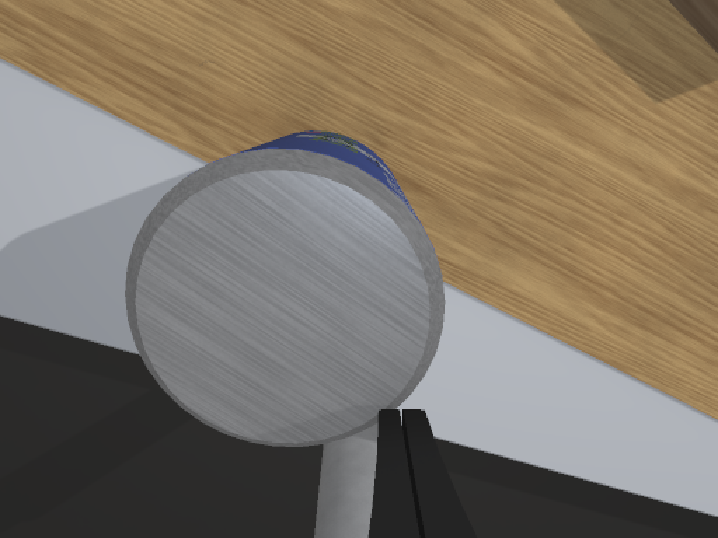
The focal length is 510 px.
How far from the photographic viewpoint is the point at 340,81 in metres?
0.204

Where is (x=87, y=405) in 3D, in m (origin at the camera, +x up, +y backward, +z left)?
(-0.346, -1.299, 0.687)

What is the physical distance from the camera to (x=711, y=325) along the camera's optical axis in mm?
236

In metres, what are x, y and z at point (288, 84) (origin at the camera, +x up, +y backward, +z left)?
(0.073, -0.204, 0.028)

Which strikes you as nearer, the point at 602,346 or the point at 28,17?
the point at 28,17

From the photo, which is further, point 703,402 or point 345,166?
point 703,402

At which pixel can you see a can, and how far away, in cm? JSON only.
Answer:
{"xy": [286, 292], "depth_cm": 11.4}

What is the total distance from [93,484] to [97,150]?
1443 millimetres

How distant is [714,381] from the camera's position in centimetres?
24.5

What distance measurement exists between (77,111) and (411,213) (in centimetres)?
16.8

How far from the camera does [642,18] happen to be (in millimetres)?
198

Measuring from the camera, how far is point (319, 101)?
20.6 centimetres

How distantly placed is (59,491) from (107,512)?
0.448 feet

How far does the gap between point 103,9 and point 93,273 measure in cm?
10.9

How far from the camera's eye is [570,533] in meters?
1.424

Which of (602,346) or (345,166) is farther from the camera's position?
(602,346)

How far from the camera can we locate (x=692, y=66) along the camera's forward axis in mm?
203

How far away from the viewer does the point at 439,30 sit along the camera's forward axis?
0.652ft
